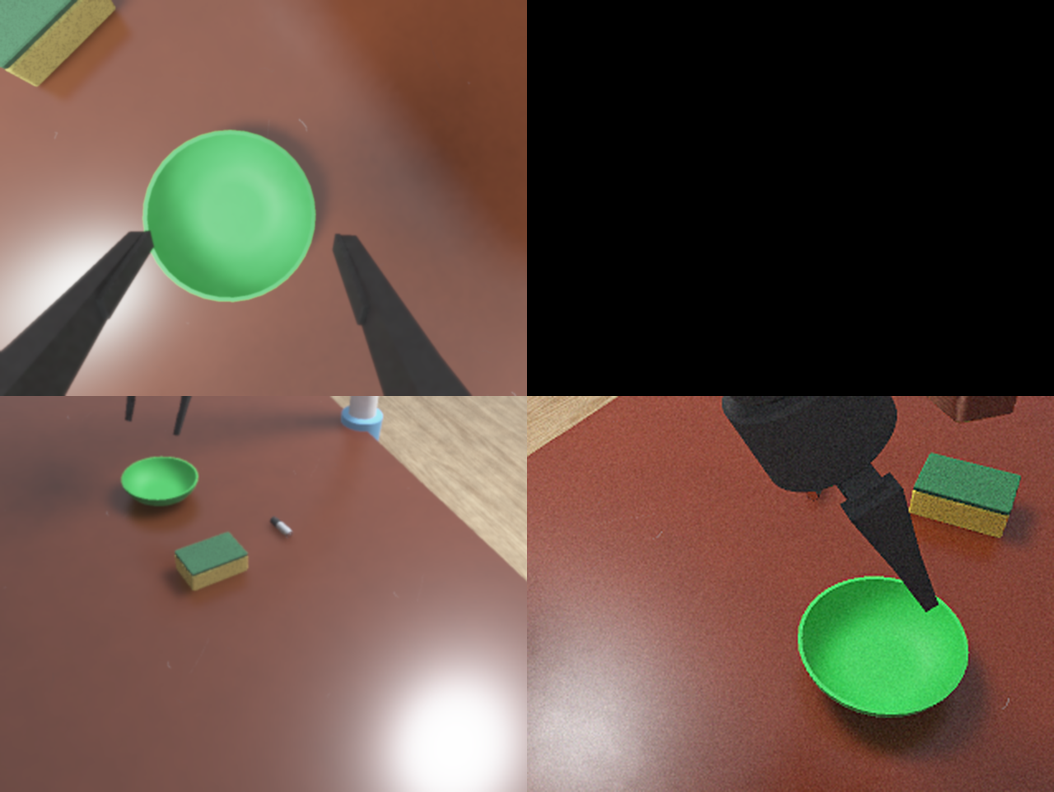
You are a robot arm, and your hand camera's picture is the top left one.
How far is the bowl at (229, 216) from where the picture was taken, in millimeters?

approximately 242 millimeters

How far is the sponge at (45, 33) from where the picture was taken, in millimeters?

approximately 198 millimeters

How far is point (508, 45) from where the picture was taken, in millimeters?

approximately 274 millimeters

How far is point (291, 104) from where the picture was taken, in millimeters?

approximately 250 millimeters

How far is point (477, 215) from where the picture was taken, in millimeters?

approximately 273 millimeters

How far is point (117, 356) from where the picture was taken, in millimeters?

approximately 237 millimeters

